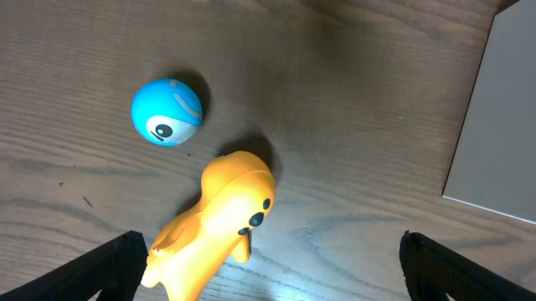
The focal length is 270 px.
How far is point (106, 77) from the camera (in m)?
0.275
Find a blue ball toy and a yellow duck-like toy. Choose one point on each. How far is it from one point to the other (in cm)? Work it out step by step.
Blue ball toy: pixel (166, 112), depth ≈ 21.6 cm
Yellow duck-like toy: pixel (205, 235), depth ≈ 20.9 cm
Gap in the image plane ≈ 10.1 cm
Depth gap = 21.6 - 20.9 = 0.7 cm
Straight-line distance = √(gap in the image plane² + depth gap²) = √(10.1² + 0.7²) = 10.1 cm
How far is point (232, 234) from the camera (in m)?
0.213
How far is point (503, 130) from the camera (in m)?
0.205
